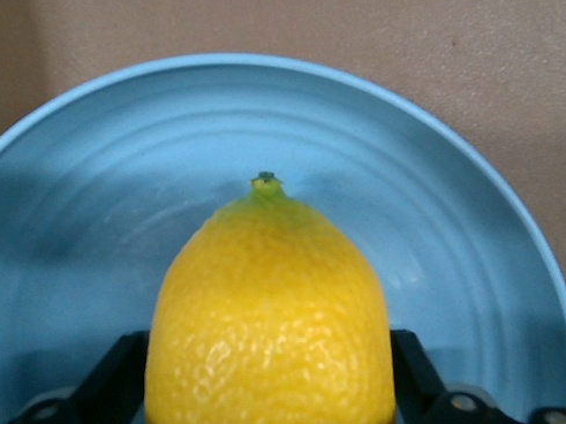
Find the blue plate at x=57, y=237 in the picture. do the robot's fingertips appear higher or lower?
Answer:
In the picture, the robot's fingertips appear lower than the blue plate at x=57, y=237.
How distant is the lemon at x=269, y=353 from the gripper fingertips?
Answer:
7.6cm in a straight line.
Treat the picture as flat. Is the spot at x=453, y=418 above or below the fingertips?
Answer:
The spot at x=453, y=418 appears below the fingertips in the picture.
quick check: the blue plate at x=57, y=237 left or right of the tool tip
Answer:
Going by the photo, left.
